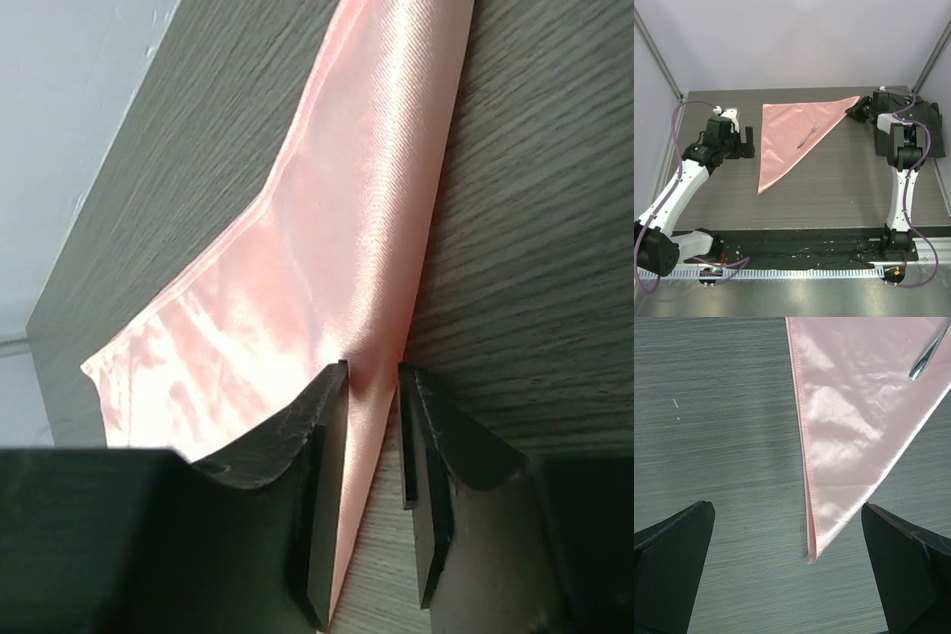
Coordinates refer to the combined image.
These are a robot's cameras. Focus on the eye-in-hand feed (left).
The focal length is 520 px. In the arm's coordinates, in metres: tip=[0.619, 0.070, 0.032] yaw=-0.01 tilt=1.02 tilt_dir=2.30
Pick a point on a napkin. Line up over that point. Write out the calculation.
Napkin: pixel (354, 198)
Where the gripper would land: (391, 374)
Gap right in the image ≈ -0.010 m
Gap up in the image ≈ 0.051 m
Image right, in the arm's axes = (cos(yaw), sin(yaw)) = (cos(-0.01), sin(-0.01)) = (1.000, -0.010)
Image up, in the arm's axes = (-sin(yaw), cos(yaw)) = (0.010, 1.000)
Move = gap right × image right + gap up × image up = -0.010 × (1.000, -0.010) + 0.051 × (0.010, 1.000) = (-0.009, 0.051) m
Goal = tip + move = (0.619, 0.070) + (-0.009, 0.051) = (0.610, 0.121) m
Length of the move = √((-0.009)² + 0.051²) = 0.052 m
Lined up before the move (within 0.02 m)? 0.052 ≥ 0.02, so no
